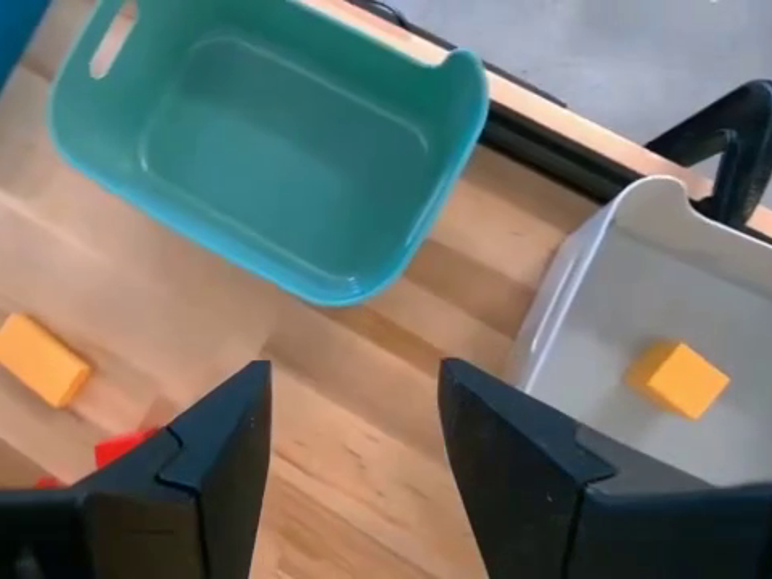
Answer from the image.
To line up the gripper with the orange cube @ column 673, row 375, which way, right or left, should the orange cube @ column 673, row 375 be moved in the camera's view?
left
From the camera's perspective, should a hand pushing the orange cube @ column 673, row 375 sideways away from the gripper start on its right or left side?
left
